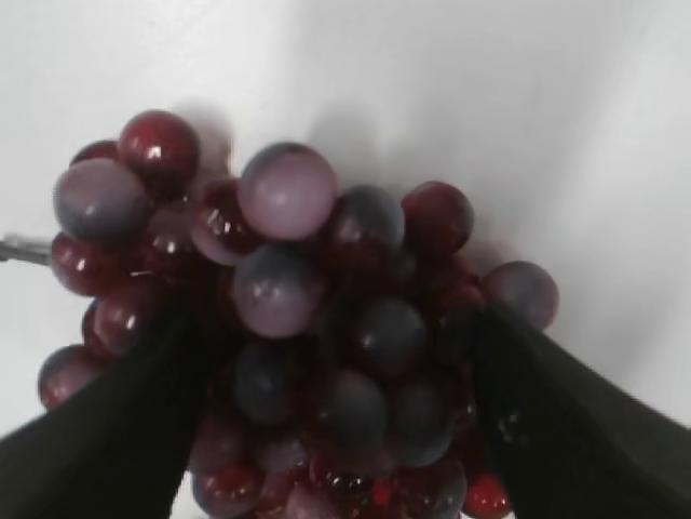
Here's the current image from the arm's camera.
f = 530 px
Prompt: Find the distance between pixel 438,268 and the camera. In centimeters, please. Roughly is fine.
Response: 13 centimeters

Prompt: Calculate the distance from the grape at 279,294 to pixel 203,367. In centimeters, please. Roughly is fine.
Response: 3 centimeters

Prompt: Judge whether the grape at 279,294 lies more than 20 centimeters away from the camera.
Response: no

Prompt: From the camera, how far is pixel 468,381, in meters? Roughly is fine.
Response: 0.12 meters

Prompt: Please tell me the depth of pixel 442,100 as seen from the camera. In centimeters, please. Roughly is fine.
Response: 14 centimeters

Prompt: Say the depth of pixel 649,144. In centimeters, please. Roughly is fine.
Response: 15 centimeters

